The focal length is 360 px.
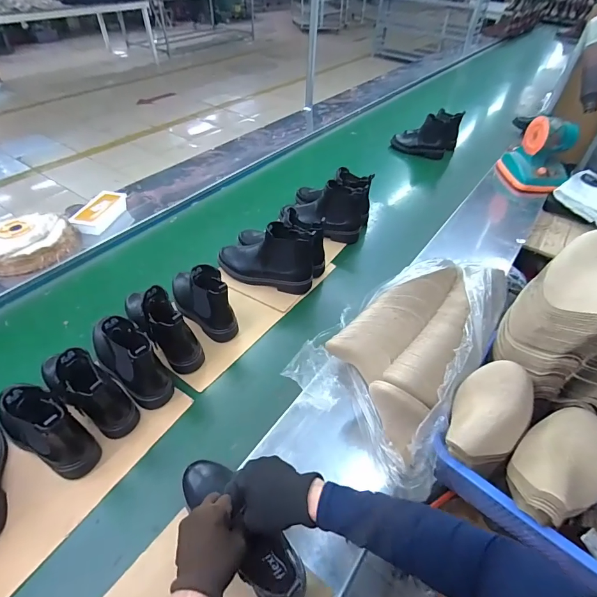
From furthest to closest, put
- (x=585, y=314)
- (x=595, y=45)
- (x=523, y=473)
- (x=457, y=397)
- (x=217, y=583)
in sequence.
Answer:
(x=595, y=45)
(x=457, y=397)
(x=523, y=473)
(x=585, y=314)
(x=217, y=583)

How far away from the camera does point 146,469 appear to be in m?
0.649

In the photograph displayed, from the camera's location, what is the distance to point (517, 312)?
59.2 centimetres

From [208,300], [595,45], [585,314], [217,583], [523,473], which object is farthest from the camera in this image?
[595,45]

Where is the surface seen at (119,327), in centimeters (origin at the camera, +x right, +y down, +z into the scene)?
(-34.0, 5.5, 68.5)

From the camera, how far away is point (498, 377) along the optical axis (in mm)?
557

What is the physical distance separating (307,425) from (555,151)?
1.323 metres

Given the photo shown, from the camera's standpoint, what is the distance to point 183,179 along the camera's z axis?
1.351 m

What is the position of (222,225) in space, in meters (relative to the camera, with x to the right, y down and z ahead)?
(-0.248, -0.238, 1.184)

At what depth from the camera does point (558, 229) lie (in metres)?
1.272

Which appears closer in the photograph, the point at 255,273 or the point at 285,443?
the point at 285,443

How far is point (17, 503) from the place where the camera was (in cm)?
59.2

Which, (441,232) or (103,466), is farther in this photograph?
(441,232)

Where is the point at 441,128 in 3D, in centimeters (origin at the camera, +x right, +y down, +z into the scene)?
(58.2, -69.2, 147.3)

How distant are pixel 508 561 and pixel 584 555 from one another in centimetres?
28.5

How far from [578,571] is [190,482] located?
566 millimetres

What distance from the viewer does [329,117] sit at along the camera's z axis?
6.136 feet

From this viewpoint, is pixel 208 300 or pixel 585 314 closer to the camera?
pixel 585 314

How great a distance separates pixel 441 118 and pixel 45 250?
58.31 inches

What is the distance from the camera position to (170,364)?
78.5cm

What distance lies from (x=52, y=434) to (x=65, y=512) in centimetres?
14.4

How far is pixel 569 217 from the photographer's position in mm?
1268

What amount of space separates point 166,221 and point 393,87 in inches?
68.68
